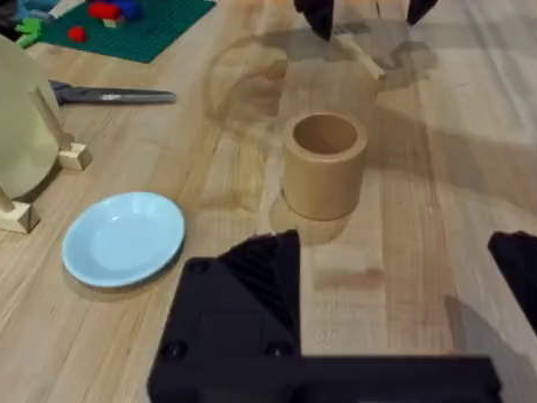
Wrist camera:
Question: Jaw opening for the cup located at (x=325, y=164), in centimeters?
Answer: 5.2 centimeters

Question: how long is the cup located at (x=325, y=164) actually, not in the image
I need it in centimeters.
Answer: 7.7 centimeters

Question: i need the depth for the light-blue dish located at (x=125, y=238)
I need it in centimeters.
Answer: 28.5 centimeters

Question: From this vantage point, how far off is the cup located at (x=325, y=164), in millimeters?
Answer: 264 millimeters

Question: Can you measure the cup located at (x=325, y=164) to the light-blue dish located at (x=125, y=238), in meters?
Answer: 0.146 meters

